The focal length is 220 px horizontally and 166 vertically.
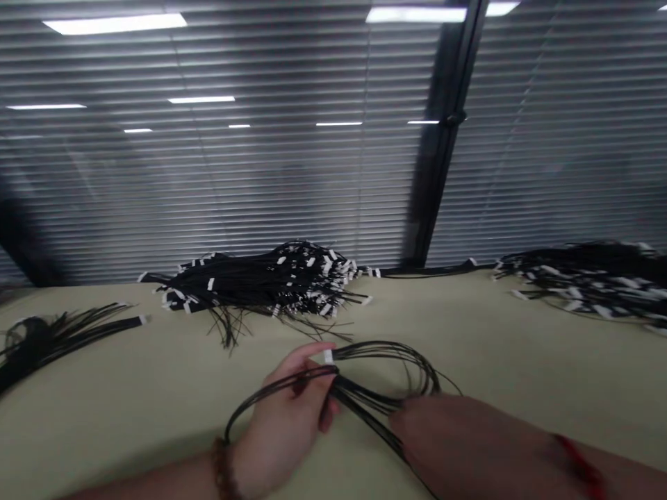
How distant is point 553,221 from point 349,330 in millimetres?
708

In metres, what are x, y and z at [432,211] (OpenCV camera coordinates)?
(0.238, -0.127, 0.596)

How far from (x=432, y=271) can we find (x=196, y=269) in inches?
24.21

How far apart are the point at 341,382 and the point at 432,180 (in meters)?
0.573

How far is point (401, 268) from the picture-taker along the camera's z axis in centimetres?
67.3

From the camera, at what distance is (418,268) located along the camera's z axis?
0.673 m

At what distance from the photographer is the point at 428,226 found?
62.4 centimetres

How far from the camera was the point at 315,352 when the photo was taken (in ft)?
0.778

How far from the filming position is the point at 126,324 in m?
0.354

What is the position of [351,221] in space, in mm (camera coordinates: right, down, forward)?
(44, -103, 623)

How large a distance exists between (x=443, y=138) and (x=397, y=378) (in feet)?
1.971

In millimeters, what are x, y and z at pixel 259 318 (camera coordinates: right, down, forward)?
(-143, 176, 402)

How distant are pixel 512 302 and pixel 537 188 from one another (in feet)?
1.372

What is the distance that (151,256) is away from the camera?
20.89 inches

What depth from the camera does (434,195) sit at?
57.8cm

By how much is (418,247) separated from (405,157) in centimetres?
34.6

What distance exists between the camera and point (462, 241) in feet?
2.286

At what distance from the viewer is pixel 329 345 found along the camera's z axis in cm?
24.6
